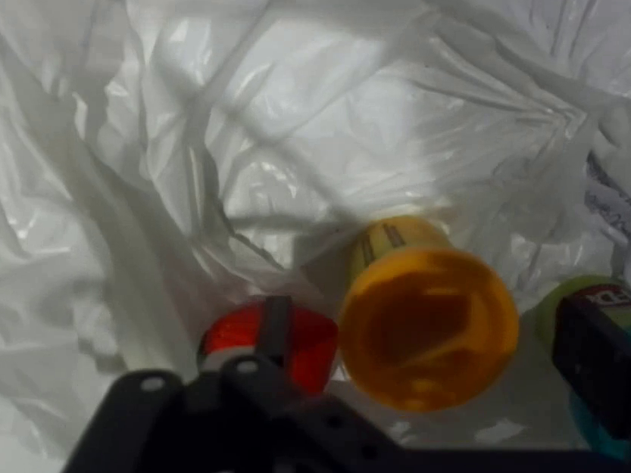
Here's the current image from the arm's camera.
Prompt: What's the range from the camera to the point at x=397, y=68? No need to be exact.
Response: about 7 in

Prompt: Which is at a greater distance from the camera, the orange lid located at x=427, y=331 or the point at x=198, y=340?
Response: the point at x=198, y=340

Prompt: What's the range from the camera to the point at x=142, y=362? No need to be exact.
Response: about 6 in

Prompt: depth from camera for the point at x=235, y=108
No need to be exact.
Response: about 7 in

